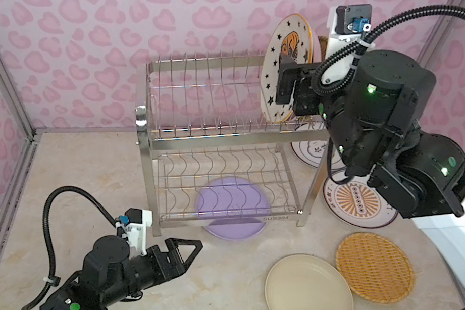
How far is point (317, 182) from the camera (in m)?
0.860
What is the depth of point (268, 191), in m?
1.034
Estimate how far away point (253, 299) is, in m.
0.876
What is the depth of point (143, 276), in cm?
65.5
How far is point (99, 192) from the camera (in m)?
1.077
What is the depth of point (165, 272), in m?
0.652
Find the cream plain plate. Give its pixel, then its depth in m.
(307, 297), 0.868 m
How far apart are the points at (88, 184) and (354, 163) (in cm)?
82.2
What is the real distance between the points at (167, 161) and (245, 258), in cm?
35.0
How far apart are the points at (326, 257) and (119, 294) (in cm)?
55.6
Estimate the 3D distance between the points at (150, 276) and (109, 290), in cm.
8.0
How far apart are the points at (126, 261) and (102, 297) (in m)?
0.071
